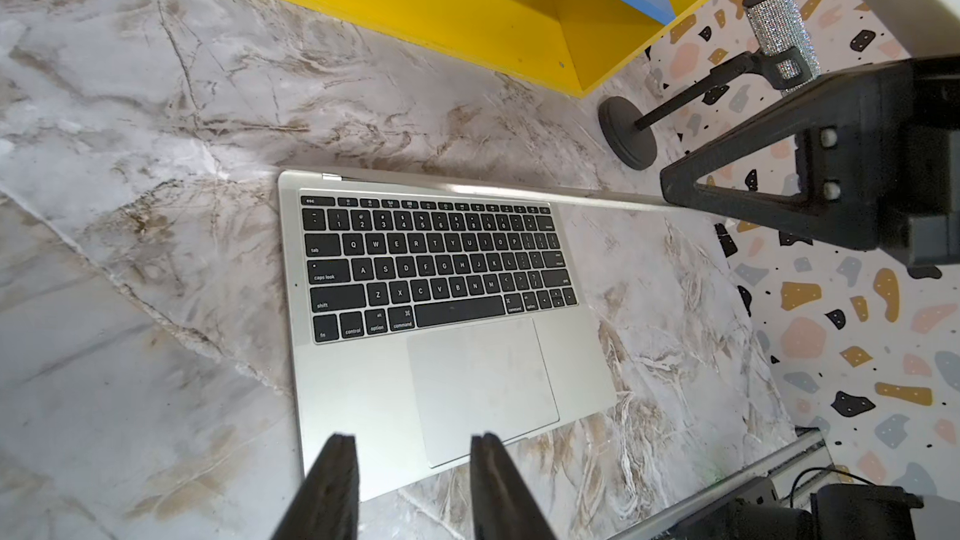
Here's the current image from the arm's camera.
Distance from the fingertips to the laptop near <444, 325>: 23.9 cm.
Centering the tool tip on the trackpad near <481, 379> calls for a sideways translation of 5.1 cm right.
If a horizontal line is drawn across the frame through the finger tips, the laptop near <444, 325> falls above it.
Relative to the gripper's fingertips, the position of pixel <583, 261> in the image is higher.
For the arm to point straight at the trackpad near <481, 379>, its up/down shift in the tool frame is 16.7 cm down.
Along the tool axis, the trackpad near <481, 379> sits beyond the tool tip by 18.1 cm.
